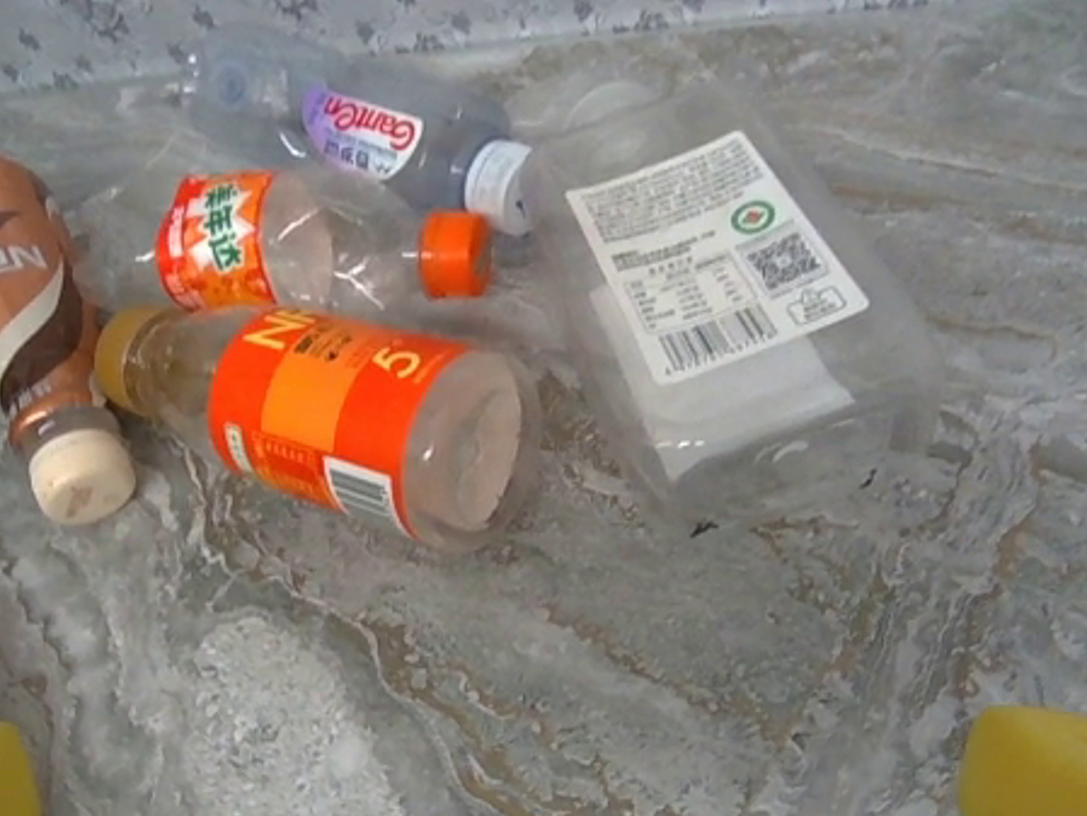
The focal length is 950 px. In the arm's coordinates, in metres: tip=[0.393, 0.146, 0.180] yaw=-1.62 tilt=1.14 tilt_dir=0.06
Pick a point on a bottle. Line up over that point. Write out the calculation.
Bottle: pixel (405, 432)
Where the gripper would land: below the image
Offset right in the image ≈ -0.046 m
Offset up in the image ≈ 0.121 m
Image right, in the arm's axes = (cos(yaw), sin(yaw)) = (cos(-1.62), sin(-1.62)) = (-0.049, -0.999)
Image up, in the arm's axes = (-sin(yaw), cos(yaw)) = (0.999, -0.049)
Move = offset right × image right + offset up × image up = -0.046 × (-0.049, -0.999) + 0.121 × (0.999, -0.049) = (0.123, 0.040) m
New position = tip + move = (0.393, 0.146) + (0.123, 0.040) = (0.516, 0.186) m
Length of the move = √(0.123² + 0.040²) = 0.129 m
Lined up already (within 0.02 m)? 0.129 ≥ 0.02, so no
